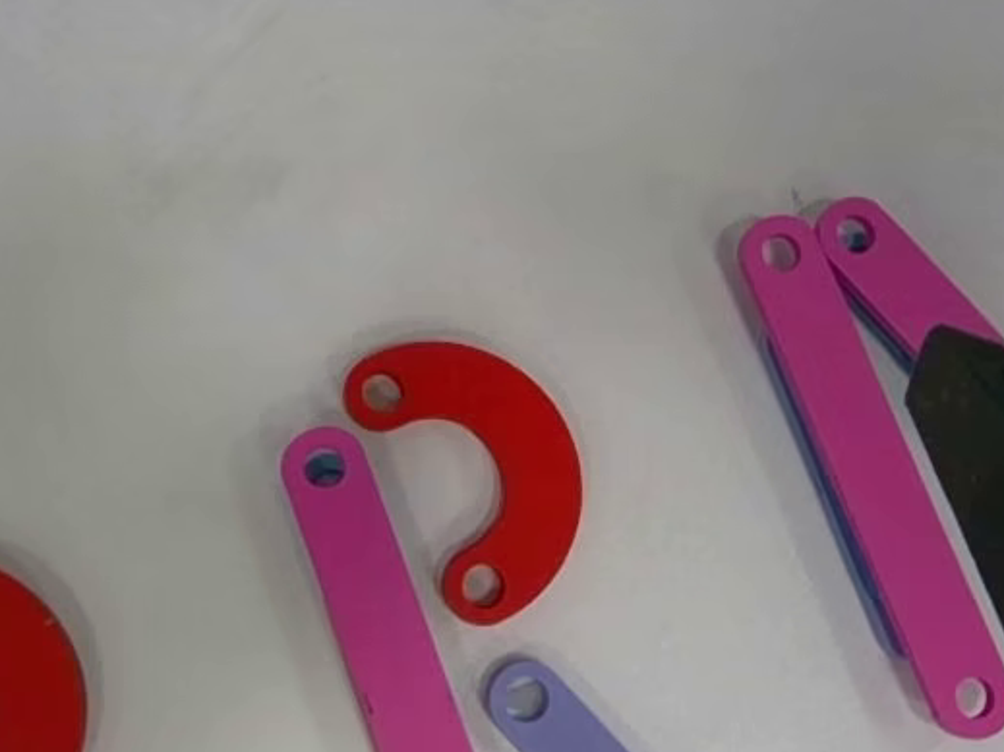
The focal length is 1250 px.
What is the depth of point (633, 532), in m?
0.298
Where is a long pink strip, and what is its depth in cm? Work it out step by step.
Position in the image: (821, 354)
Edge pixels: (762, 222), (984, 734)
Size in pixels = √((984 - 762)² + (734 - 222)²) = 558 px
Real size ≈ 13.0 cm
Distance from the camera = focal length · real size / size in pixels = 1250 · 13.0 / 558 = 29.1 cm
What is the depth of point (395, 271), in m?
0.305
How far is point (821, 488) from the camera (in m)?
0.302
